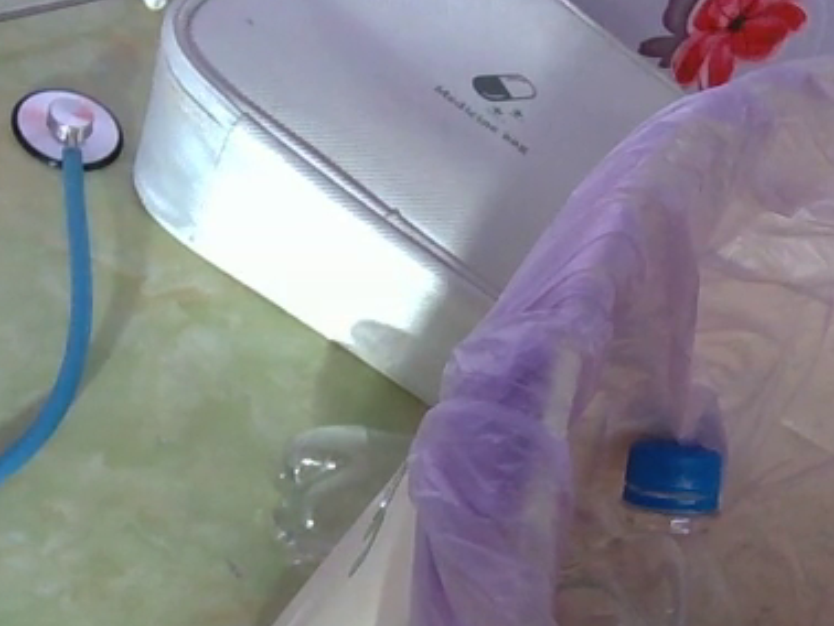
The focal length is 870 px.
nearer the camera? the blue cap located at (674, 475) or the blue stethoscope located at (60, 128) blue cap
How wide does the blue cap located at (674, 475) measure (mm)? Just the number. 31
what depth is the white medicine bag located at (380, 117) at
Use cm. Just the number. 38.0
